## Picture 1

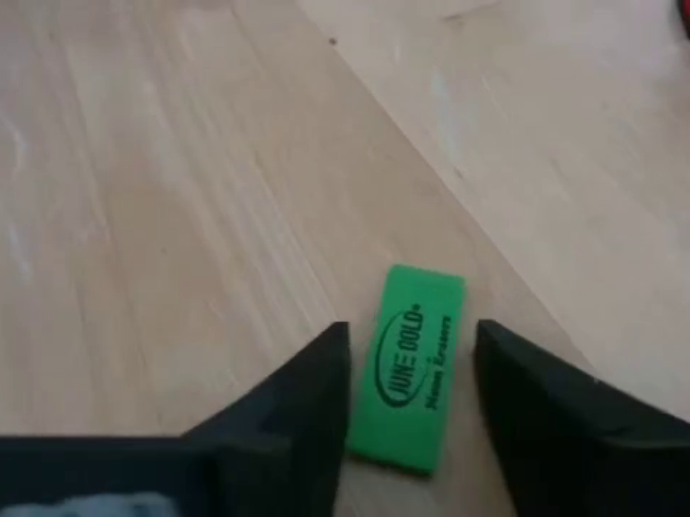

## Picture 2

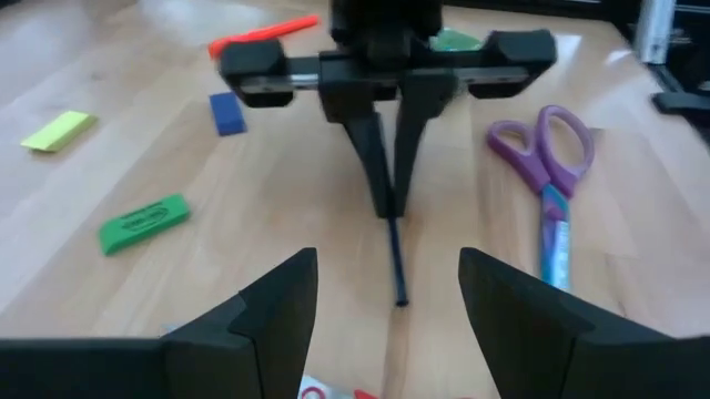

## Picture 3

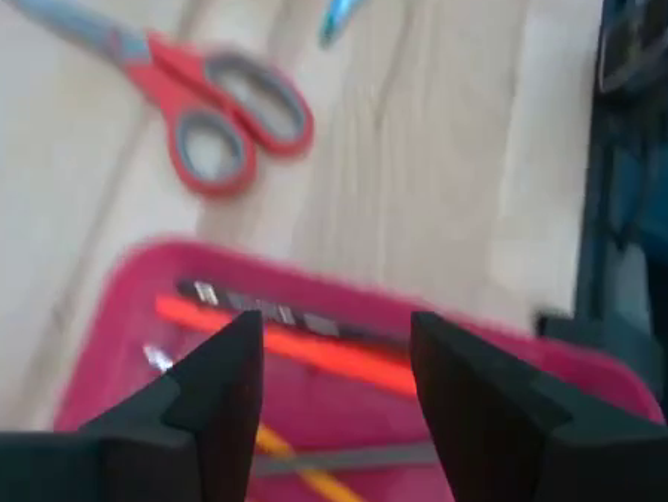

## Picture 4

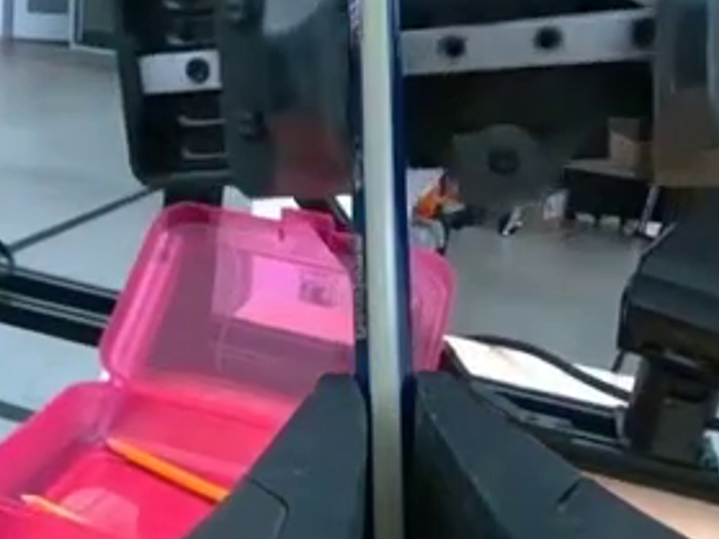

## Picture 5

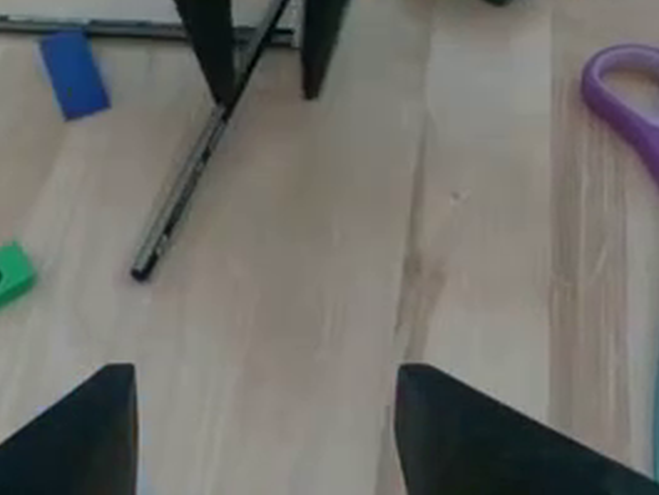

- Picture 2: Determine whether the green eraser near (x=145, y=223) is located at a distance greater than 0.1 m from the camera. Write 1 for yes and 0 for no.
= 1
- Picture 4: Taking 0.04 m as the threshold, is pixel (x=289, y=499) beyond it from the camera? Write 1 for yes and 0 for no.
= 1
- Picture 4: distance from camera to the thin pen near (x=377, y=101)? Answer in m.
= 0.119
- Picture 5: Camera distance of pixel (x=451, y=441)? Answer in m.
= 0.090
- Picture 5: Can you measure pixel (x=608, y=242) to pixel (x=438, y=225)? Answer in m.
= 0.055
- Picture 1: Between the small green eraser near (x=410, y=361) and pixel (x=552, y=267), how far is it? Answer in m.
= 0.045
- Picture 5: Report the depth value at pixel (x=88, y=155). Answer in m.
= 0.313
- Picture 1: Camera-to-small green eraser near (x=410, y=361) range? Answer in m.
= 0.096
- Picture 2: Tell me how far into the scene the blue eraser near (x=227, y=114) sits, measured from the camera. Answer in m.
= 0.278
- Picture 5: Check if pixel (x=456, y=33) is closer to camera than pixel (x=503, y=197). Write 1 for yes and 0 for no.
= 0
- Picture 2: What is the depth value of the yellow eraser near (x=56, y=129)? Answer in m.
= 0.261
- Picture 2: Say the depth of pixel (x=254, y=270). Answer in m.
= 0.193
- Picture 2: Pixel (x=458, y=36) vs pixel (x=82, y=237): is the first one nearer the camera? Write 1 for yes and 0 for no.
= 0
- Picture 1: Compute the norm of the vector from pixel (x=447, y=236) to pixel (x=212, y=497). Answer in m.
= 0.092
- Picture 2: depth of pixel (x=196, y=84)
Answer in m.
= 0.321
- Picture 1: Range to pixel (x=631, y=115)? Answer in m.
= 0.139
